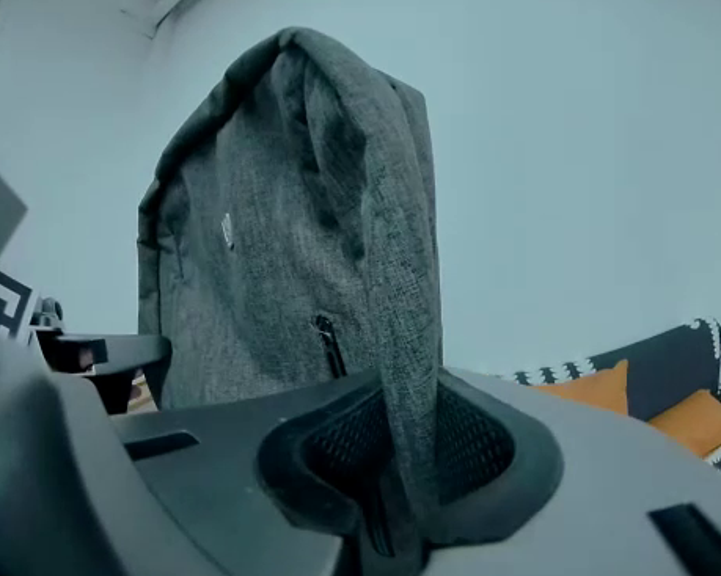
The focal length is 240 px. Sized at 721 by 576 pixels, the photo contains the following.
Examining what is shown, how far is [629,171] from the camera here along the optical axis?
0.963 feet

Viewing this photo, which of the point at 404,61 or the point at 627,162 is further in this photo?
the point at 404,61

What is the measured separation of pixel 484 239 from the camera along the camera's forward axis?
18.93 inches

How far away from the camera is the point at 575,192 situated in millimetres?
368

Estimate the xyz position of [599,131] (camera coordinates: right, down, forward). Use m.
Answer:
(0.547, -0.363, 0.304)

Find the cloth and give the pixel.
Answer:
[305, 222]

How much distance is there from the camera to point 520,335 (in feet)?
1.594

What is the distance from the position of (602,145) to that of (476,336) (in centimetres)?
57.3

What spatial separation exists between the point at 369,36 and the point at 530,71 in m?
0.468

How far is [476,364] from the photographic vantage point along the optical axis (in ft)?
1.778

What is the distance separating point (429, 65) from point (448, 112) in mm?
156

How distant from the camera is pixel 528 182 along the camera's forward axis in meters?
0.411

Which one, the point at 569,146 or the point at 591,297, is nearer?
the point at 569,146

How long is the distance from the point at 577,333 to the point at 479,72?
2.303 feet

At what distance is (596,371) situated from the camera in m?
0.384

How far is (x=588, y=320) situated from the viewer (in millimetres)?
409

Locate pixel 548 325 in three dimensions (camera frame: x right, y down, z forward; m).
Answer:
(0.437, 0.105, 0.454)
